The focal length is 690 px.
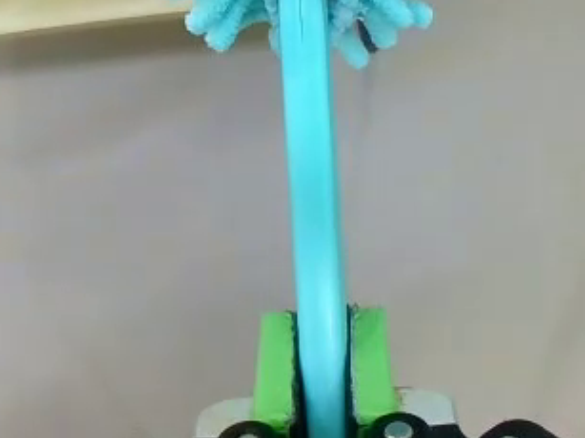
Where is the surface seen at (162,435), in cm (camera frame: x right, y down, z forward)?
(-11.0, 18.8, 57.3)

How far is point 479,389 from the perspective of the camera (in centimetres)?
57.2

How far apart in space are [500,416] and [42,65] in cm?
50.2

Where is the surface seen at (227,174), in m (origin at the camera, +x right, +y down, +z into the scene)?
(-0.053, -0.037, 0.568)

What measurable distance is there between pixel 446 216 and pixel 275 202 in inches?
5.62

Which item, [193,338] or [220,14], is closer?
[220,14]

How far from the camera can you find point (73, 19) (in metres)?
0.404

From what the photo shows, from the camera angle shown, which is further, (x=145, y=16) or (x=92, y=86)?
(x=92, y=86)

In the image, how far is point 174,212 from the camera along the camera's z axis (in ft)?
1.866

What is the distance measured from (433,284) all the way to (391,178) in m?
0.096

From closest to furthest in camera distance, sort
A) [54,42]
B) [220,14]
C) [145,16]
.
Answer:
1. [220,14]
2. [145,16]
3. [54,42]

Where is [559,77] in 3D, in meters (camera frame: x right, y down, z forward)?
(0.233, -0.120, 0.565)

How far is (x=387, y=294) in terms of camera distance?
0.570 m

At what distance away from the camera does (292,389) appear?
0.128 m

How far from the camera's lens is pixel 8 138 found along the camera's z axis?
568 millimetres

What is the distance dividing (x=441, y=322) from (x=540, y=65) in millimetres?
236

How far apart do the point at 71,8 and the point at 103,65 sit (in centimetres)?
16.4

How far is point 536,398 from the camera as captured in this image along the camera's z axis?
1.877ft

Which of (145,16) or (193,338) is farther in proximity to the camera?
(193,338)

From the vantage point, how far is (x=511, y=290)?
570 millimetres

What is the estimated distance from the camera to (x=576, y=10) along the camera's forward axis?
563 millimetres

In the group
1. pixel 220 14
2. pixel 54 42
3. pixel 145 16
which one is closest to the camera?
pixel 220 14

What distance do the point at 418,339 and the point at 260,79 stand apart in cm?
25.5
